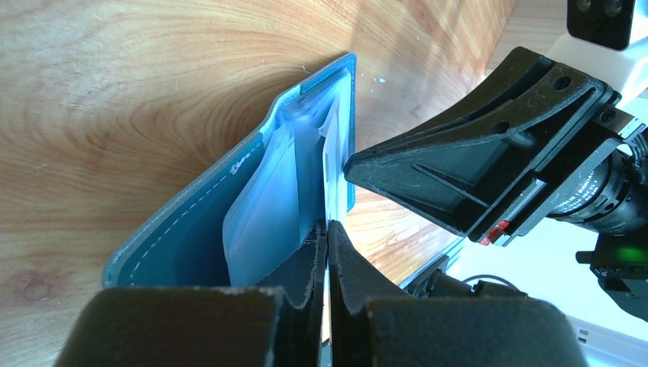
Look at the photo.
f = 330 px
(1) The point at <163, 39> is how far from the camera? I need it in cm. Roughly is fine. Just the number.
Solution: 10
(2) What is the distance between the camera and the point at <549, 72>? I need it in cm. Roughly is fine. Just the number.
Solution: 16
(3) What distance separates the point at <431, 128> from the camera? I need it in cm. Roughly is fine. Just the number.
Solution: 18
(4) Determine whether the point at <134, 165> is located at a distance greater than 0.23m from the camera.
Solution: No
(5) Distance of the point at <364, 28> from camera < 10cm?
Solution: No
